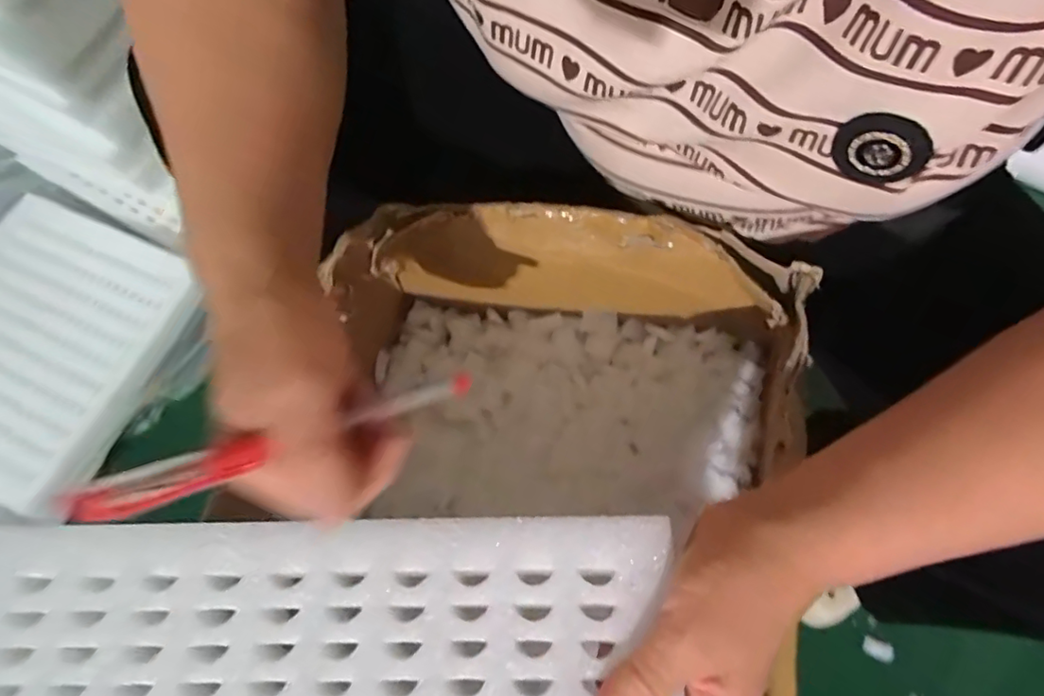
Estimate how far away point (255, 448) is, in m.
0.220
